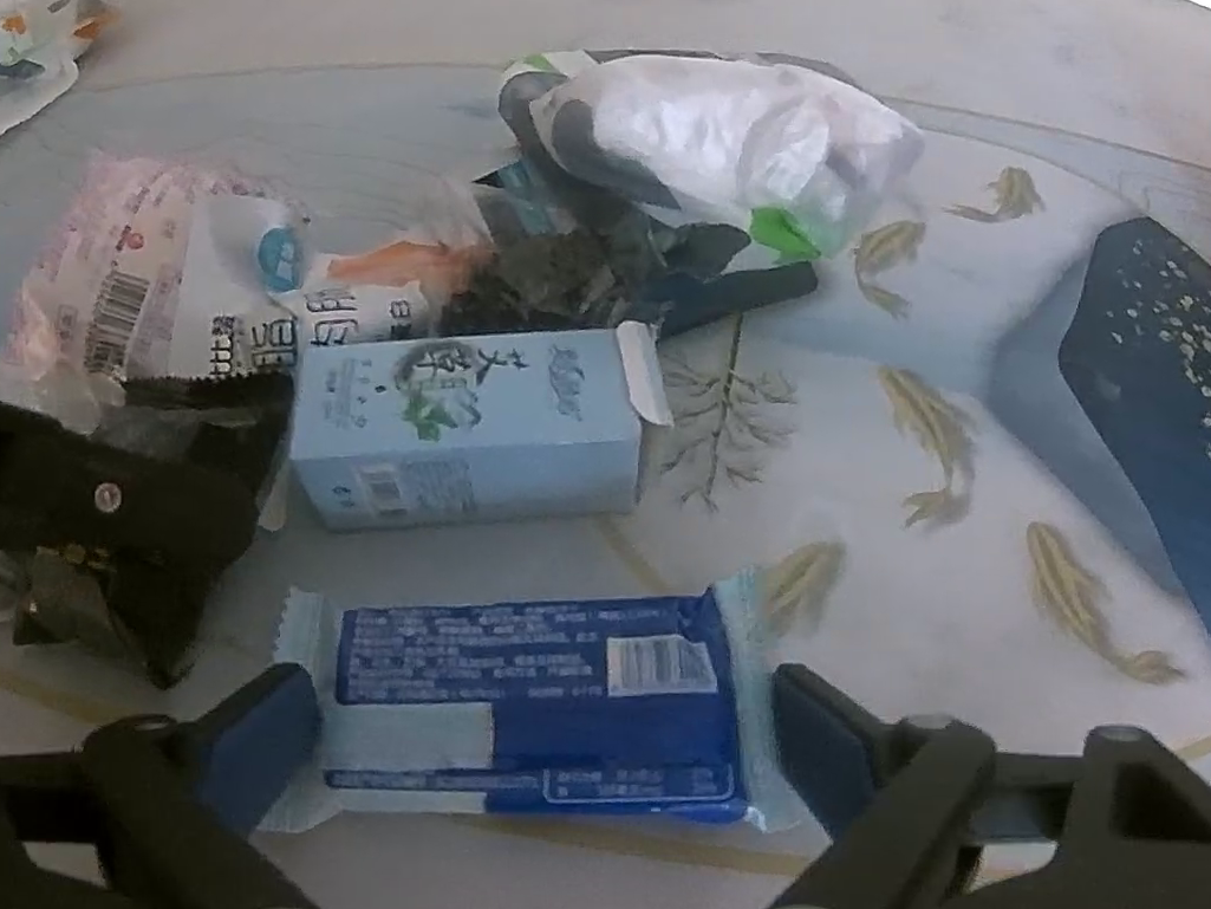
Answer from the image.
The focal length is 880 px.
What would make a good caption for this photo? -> A gripper reaches around a blue packet on a fish-patterned surface strewn with packaging.
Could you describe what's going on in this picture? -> A two-fingered gripper is positioned around a sealed packet on a pale surface decorated with fish and plant designs. Behind the packet are a small carton and a jumble of crumpled plastic packaging, some of it clear, white or black.
Not the length, the width: how wide is the light blue carton at (x=470, y=428)? I need it in inches. Digits only. -> 1.6
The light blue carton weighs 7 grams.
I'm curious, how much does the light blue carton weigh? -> 7 grams
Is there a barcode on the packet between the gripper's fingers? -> Yes, there is.
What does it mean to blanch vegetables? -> Boil them briefly, then chill in ice water
